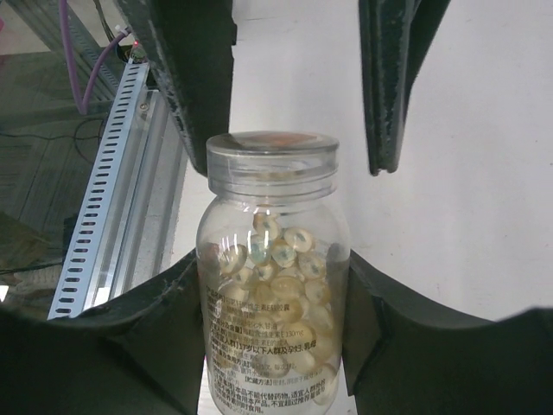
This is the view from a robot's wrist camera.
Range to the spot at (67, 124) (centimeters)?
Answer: Around 121.8 centimeters.
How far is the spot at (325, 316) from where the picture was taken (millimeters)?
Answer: Around 103 millimeters.
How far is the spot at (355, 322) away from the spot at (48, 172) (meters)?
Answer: Around 1.379 meters.
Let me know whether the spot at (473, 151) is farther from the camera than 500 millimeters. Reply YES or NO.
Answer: NO.
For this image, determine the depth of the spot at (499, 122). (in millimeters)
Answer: Around 370 millimeters.
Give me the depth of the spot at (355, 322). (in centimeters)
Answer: Around 10.5 centimeters.
